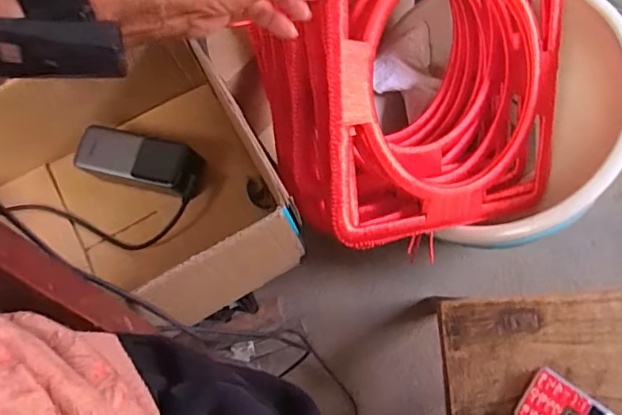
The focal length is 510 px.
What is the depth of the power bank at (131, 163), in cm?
60.0
